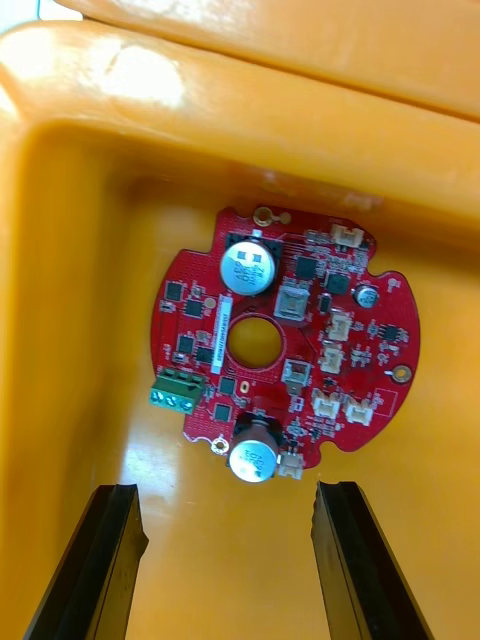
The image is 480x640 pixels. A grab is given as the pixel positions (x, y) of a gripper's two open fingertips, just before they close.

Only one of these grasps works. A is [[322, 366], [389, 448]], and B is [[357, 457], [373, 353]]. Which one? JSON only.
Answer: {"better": "B", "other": "slips"}

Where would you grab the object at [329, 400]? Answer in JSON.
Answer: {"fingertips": [[341, 455], [372, 357]]}

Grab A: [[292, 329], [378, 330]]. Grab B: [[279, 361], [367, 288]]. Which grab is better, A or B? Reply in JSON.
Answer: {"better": "A", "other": "blocked"}

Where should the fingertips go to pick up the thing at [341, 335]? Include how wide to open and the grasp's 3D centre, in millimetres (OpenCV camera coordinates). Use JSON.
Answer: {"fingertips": [[266, 332], [405, 343]], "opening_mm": 45, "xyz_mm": [34, 9, 130]}

